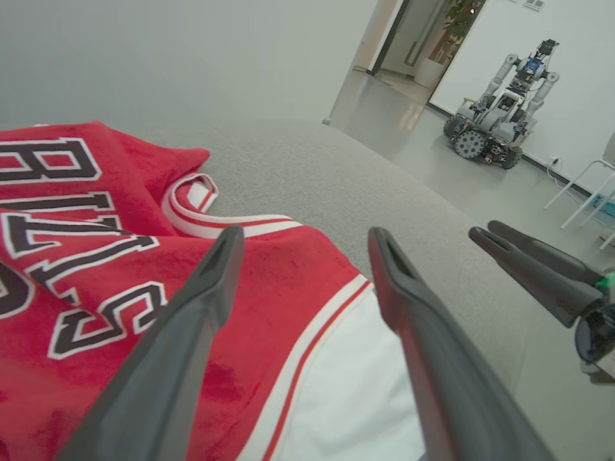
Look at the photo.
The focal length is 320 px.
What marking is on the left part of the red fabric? It has large black letters outlined in white.
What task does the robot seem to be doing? It seems to be handling or folding a piece of clothing on a table.
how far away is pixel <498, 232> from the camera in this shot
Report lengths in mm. 246
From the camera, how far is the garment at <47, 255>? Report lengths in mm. 137
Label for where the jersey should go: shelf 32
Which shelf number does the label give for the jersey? The label says the jersey should go on shelf 32.
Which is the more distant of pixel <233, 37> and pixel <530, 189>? pixel <530, 189>
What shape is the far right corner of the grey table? Rounded
